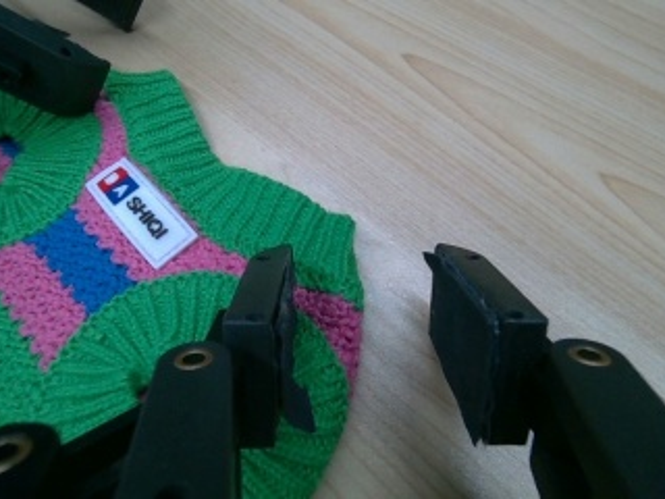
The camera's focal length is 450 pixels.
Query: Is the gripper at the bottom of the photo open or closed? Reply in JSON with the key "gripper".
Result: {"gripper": "open"}
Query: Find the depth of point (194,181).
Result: About 13.0 cm.
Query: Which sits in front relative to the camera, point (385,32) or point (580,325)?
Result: Point (580,325).
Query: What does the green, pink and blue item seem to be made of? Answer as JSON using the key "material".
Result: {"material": "knitted yarn"}
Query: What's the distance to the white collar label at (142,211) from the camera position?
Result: About 12.6 cm.
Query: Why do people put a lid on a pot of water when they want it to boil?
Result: To trap heat so it boils faster
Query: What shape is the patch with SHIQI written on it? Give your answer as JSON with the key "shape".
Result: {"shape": "rectangle"}
